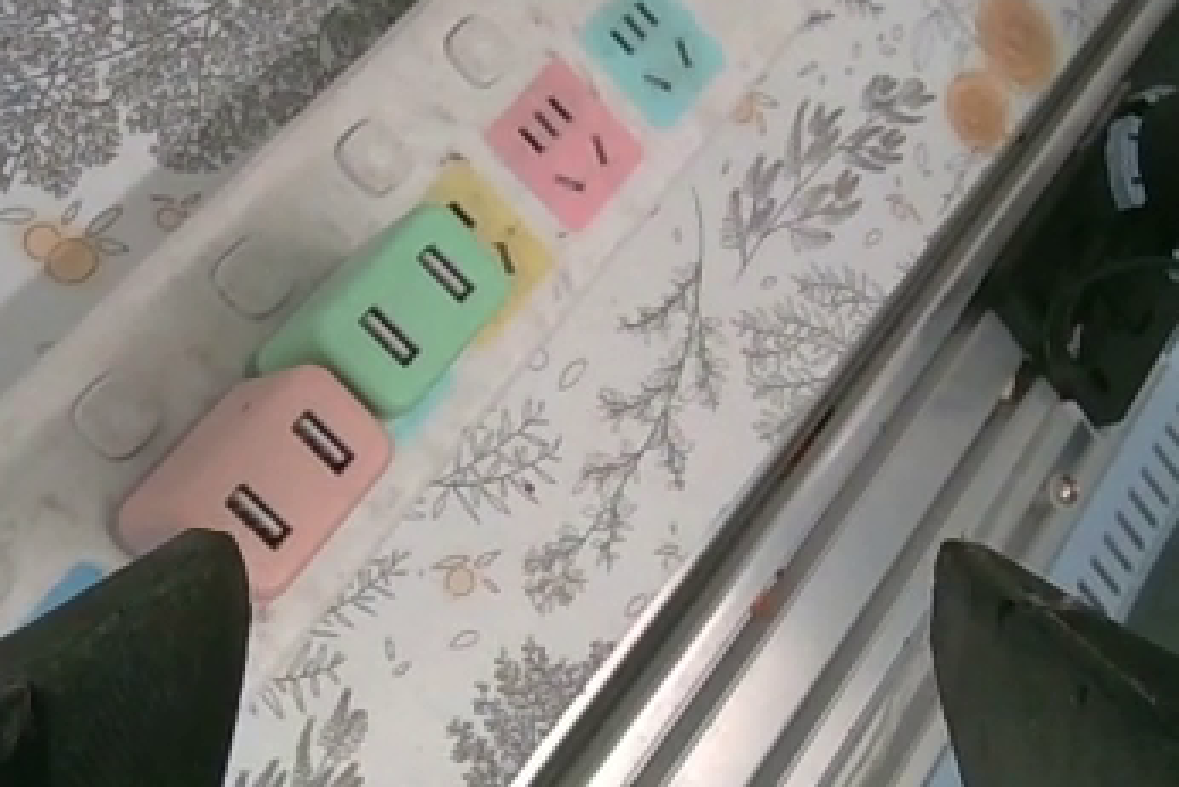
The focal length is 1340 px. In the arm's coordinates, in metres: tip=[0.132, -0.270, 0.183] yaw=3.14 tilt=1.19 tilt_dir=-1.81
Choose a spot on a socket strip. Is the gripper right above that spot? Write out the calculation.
Socket strip: at (46, 468)
Where the gripper would land: (196, 653)
Error right in the picture ~ -0.039 m
Error up in the picture ~ 0.032 m
Picture right, in the arm's axes = (cos(yaw), sin(yaw)) = (cos(3.14), sin(3.14)) = (-1.000, 0.002)
Picture up, in the arm's axes = (-sin(yaw), cos(yaw)) = (-0.002, -1.000)
Move = error right * picture right + error up * picture up = -0.039 * (-1.000, 0.002) + 0.032 * (-0.002, -1.000) = (0.039, -0.032) m
Target = tip + move = (0.132, -0.270) + (0.039, -0.032) = (0.171, -0.302) m
Distance to move = sqrt(0.039**2 + (-0.032)**2) = 0.050 m
Lined up (within 0.02 m)? 0.050 >= 0.02, so no
